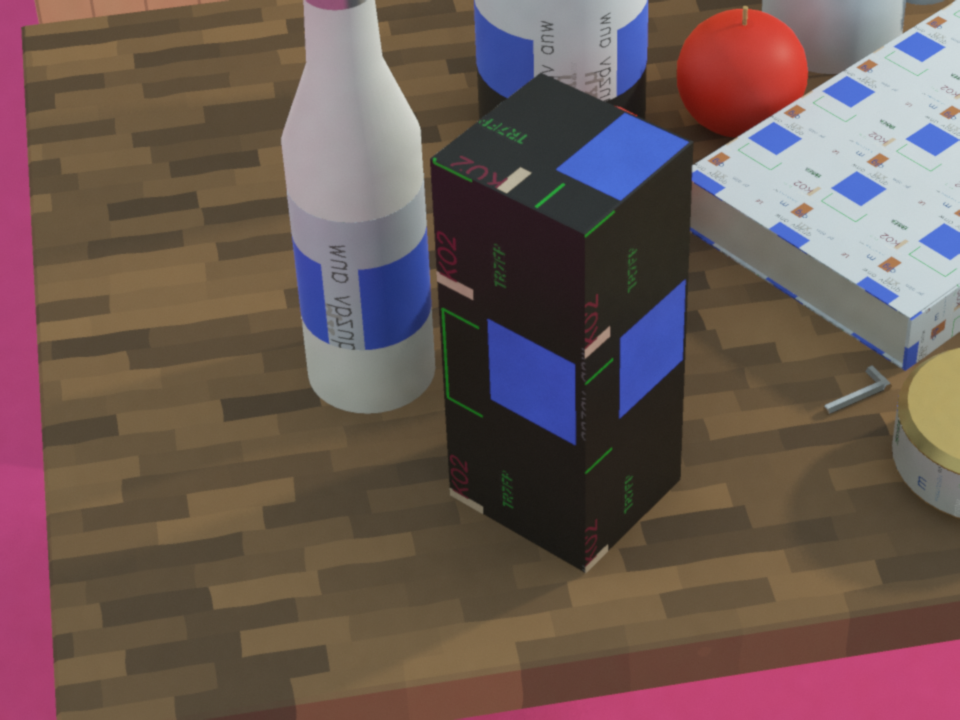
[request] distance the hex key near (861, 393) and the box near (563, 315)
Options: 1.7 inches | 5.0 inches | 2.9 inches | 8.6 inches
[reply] 8.6 inches
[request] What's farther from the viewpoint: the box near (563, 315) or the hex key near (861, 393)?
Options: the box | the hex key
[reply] the hex key
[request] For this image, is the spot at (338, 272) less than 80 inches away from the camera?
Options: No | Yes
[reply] Yes
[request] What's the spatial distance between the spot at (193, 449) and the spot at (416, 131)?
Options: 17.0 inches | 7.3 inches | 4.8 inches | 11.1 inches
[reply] 7.3 inches
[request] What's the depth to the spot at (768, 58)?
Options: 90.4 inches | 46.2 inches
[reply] 46.2 inches
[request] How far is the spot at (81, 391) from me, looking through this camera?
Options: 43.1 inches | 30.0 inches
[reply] 43.1 inches
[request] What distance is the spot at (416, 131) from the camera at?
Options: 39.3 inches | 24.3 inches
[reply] 39.3 inches
